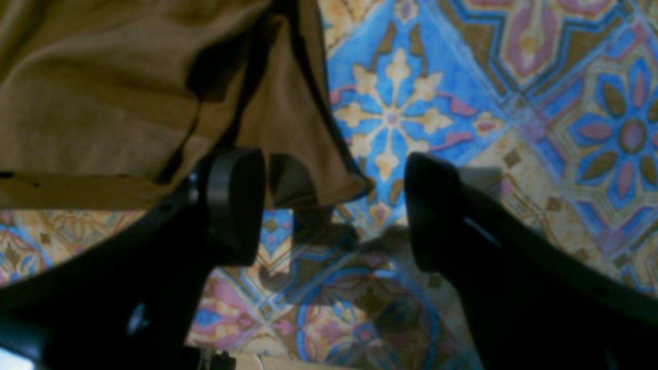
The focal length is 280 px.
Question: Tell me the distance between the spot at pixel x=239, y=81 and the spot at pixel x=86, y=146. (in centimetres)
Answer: 8.8 cm.

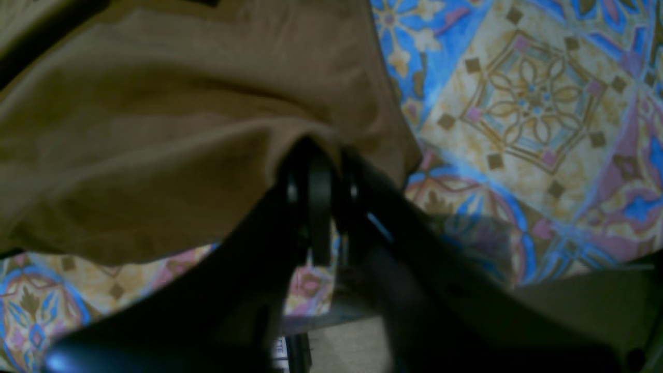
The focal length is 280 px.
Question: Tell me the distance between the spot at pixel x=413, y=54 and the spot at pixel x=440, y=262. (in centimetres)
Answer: 13.1 cm.

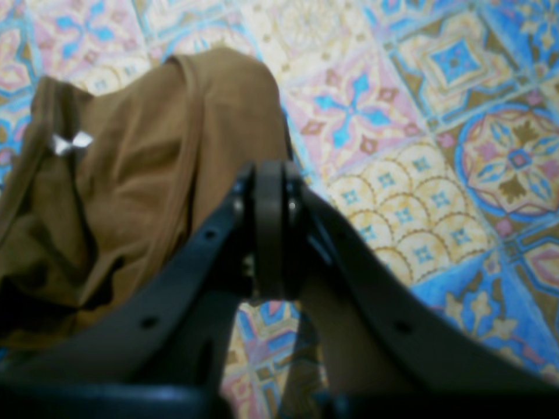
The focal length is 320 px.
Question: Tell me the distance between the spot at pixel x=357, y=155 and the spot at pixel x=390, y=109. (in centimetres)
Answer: 4.6 cm.

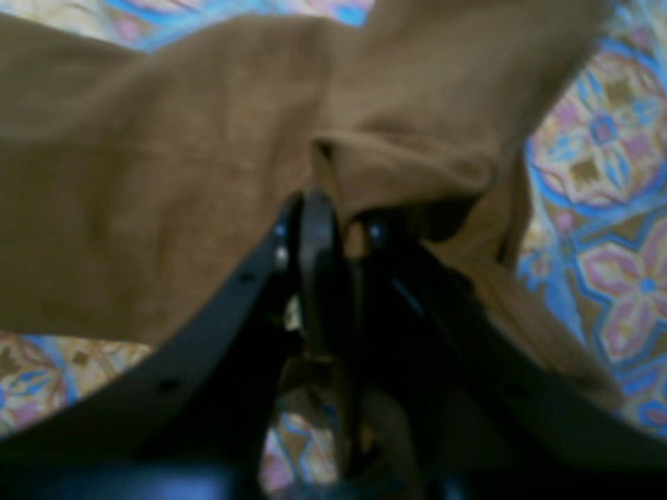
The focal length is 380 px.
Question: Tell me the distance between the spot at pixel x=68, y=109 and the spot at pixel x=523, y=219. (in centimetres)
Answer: 23.4 cm.

